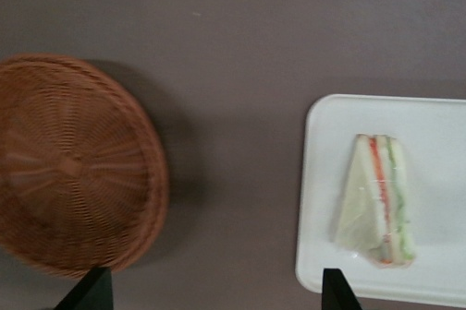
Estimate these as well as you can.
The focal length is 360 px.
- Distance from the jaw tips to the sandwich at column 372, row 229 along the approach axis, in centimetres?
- 24.8 cm
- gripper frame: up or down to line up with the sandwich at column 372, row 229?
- down
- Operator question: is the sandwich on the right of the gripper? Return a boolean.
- true
